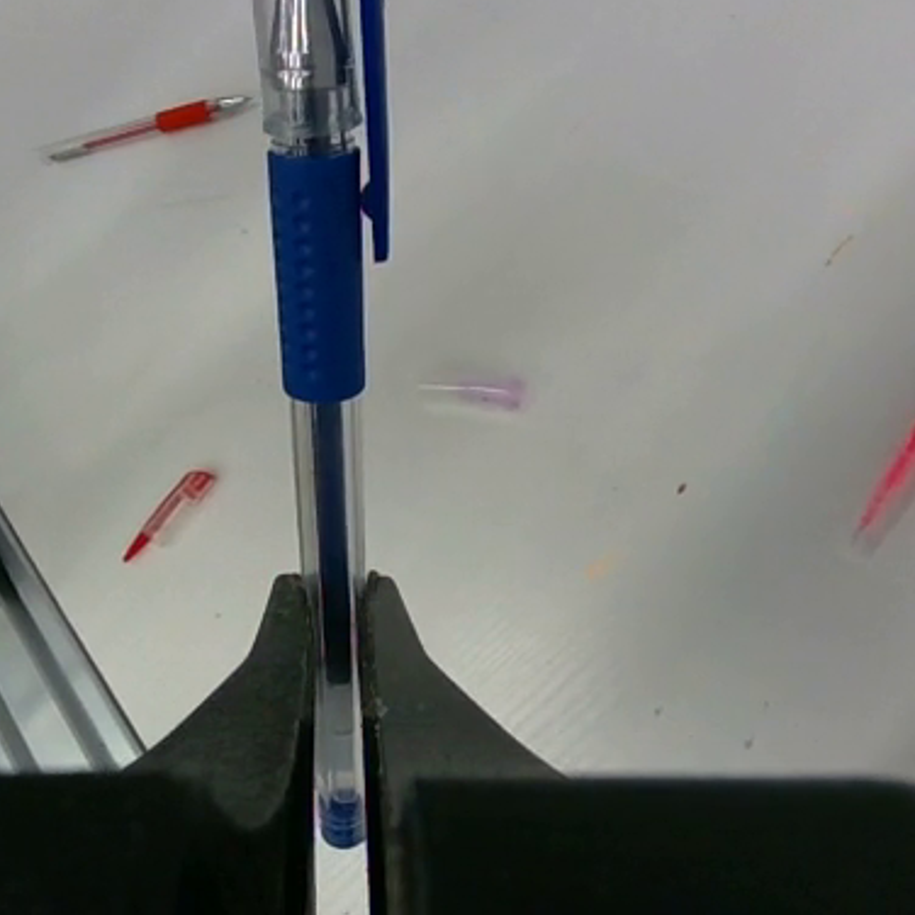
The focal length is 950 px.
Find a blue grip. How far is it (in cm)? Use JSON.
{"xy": [315, 188], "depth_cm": 9.4}
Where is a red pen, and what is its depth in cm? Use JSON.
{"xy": [200, 113], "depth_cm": 47.4}
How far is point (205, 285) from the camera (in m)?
0.437
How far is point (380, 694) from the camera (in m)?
0.099
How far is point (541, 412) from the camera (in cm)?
34.4
